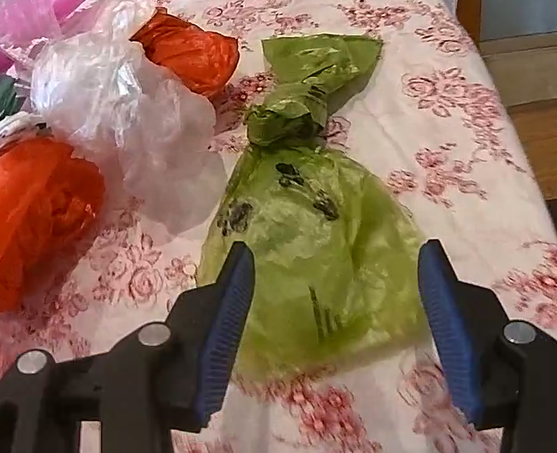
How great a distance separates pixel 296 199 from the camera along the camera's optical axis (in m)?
0.171

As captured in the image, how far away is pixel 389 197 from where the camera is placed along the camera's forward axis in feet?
0.544

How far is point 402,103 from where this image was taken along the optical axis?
202 millimetres

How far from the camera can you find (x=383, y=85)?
8.38 inches

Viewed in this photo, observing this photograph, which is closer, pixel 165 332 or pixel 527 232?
pixel 165 332

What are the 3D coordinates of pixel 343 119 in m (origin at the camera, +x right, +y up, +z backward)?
(0.032, 0.052, -0.205)

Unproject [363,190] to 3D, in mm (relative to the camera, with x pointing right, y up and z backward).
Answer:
(34, 14, -168)

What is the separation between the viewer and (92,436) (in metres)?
0.144

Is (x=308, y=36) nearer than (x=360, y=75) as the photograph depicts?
No

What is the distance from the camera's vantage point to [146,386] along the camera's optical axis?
0.237ft

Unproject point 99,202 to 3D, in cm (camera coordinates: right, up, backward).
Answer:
(-9.0, 0.9, -20.4)

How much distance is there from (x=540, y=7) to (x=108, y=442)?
1.572 m

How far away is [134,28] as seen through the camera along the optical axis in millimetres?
181

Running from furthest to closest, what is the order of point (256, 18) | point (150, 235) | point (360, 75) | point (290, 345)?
point (256, 18), point (360, 75), point (150, 235), point (290, 345)

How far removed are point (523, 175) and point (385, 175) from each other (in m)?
0.061

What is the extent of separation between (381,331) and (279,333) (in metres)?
0.034

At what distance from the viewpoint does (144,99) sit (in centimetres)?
15.9

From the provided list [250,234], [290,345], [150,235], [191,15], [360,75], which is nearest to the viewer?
[290,345]

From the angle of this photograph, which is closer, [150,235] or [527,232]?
[527,232]

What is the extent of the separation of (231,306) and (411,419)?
7.3 cm

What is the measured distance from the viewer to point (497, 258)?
0.481 ft

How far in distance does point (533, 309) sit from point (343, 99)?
0.140 metres

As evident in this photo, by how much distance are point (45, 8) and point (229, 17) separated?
0.493 feet
